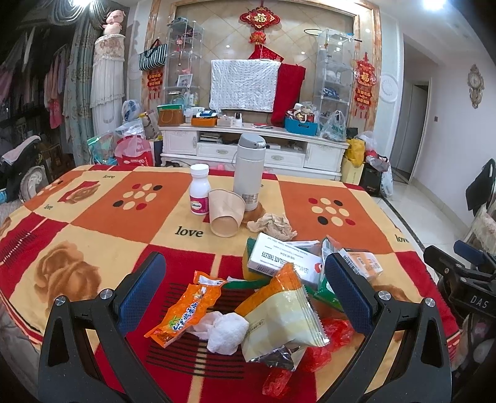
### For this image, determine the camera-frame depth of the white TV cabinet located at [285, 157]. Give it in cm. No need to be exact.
181 cm or so.

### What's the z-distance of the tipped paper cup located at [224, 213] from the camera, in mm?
359 mm, roughly.

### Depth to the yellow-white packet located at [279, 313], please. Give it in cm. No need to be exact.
I'd say 15 cm.

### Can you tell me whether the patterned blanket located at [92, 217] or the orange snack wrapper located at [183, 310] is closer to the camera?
The orange snack wrapper, it seems.

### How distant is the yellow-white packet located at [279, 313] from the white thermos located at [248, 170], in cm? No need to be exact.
Close to 32 cm.

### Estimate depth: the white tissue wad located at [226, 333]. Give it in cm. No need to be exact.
The white tissue wad located at [226, 333] sits about 15 cm away.

